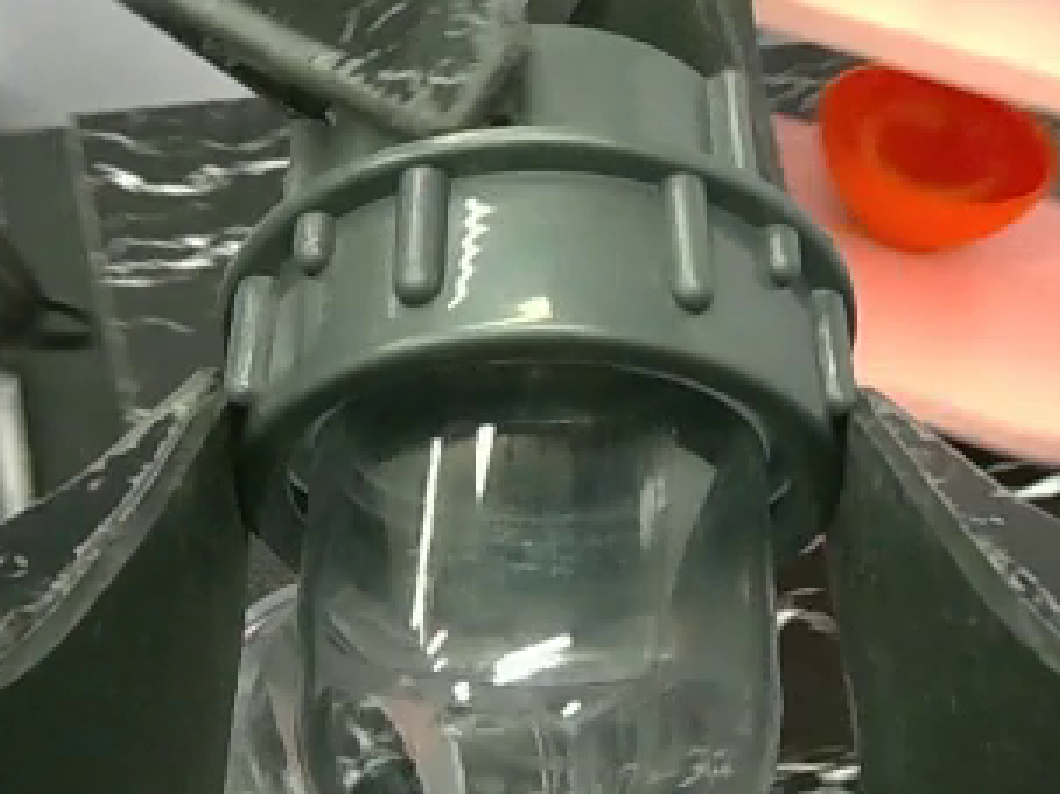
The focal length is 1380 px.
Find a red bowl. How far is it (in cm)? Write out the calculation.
Pixel: (935, 169)
Endpoints: (818, 137), (1036, 201)
Size in pixels = √((1036 − 818)² + (201 − 137)²) = 227 px
True size ≈ 10.2 cm
Distance from the camera = focal length × true size ÷ size in pixels = 1380 × 10.2 ÷ 227 = 62.0 cm
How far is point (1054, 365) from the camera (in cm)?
60.9
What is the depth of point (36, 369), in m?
0.566
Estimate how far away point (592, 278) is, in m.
0.115
